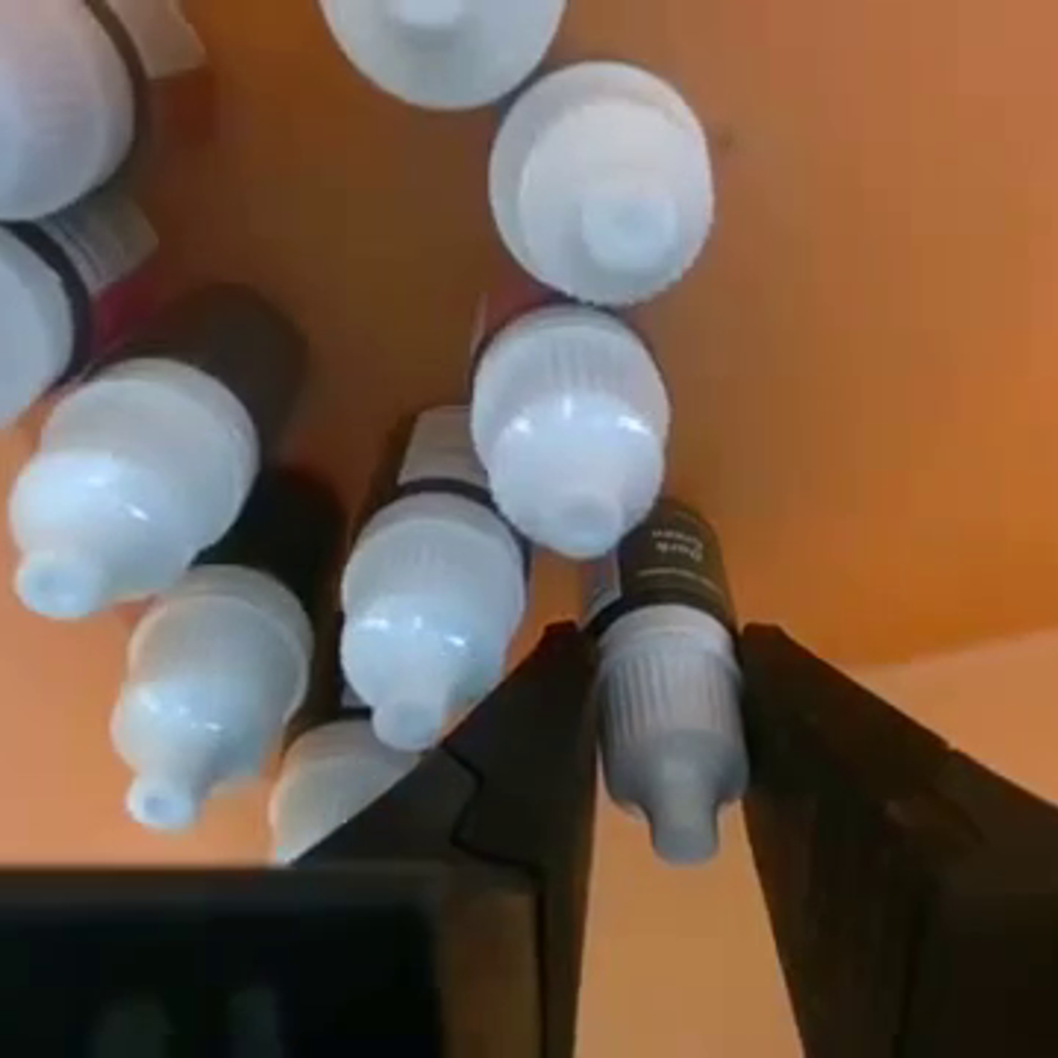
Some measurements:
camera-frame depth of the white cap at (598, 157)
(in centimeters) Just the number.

6.8

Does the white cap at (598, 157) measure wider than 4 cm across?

no

